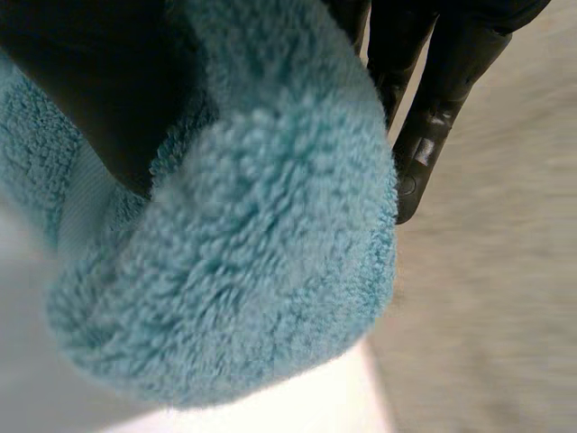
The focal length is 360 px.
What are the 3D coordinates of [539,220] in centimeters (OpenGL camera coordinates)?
(36.1, -1.0, -50.0)

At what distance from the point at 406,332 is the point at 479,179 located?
26.7 centimetres

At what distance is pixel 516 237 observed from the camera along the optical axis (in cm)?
51.0

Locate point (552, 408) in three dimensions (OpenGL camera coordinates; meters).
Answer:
(0.350, -0.255, -0.462)

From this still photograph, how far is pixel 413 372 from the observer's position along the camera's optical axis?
0.550 m

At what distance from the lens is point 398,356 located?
22.20 inches

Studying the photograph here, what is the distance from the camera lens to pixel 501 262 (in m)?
0.515

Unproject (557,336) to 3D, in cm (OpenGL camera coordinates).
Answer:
(36.4, -16.4, -47.1)

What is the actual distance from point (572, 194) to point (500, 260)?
0.128 m

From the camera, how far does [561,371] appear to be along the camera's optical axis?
0.463 m

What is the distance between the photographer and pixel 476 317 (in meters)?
0.520

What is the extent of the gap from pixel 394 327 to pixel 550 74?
0.451m

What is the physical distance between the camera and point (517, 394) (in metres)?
0.482

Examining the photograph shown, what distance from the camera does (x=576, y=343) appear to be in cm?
46.0

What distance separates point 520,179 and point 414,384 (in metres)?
0.350

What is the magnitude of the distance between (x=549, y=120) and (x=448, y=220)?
7.86 inches

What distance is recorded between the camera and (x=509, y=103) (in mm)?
541
